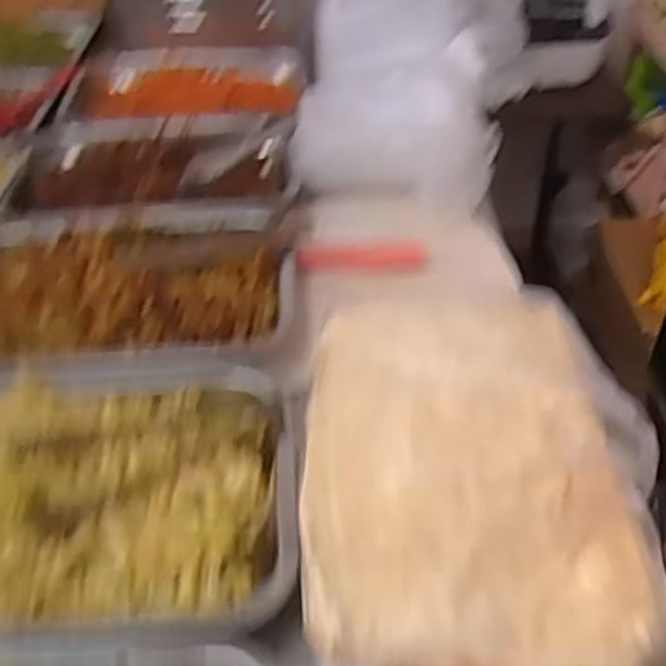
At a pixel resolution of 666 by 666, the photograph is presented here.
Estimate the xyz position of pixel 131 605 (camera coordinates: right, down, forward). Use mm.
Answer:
(-117, 159, 465)

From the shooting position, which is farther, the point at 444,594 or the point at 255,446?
the point at 255,446

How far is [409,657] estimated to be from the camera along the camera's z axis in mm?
424

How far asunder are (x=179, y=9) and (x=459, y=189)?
445mm

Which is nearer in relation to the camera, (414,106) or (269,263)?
(269,263)

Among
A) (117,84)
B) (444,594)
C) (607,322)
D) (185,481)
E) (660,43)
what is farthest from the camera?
(660,43)

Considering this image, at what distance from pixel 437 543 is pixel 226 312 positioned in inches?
10.70

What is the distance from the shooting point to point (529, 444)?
1.565ft

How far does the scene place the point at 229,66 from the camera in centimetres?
105.0

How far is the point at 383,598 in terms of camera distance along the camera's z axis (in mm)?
435

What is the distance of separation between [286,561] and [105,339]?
0.786ft

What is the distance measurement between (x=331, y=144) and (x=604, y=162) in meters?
0.990

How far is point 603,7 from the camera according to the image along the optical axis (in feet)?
4.870

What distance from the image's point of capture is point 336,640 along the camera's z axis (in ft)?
1.403

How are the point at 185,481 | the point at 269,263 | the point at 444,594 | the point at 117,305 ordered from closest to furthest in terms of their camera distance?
1. the point at 444,594
2. the point at 185,481
3. the point at 117,305
4. the point at 269,263

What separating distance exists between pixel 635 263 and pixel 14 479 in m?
1.365

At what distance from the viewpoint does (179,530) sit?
481 mm

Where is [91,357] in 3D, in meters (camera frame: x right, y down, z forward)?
(-0.178, 0.018, 0.586)

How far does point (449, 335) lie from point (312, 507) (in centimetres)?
16.3

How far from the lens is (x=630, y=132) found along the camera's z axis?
1542mm

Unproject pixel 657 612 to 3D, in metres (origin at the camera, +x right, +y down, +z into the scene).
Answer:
(0.178, 0.153, 0.438)

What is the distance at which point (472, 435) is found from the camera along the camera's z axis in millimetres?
484

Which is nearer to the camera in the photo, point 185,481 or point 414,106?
point 185,481
